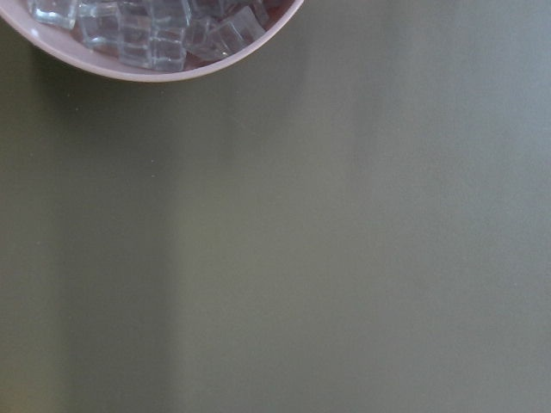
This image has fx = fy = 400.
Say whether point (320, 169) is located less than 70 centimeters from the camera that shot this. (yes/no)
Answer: yes
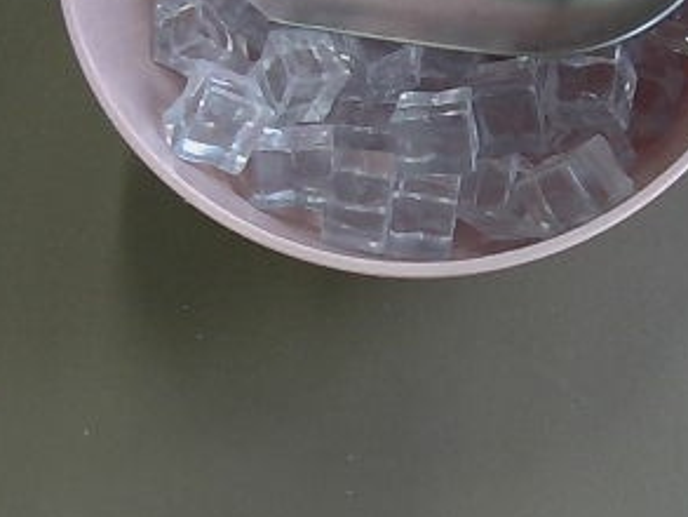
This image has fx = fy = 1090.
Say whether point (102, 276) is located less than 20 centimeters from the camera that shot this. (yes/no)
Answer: no
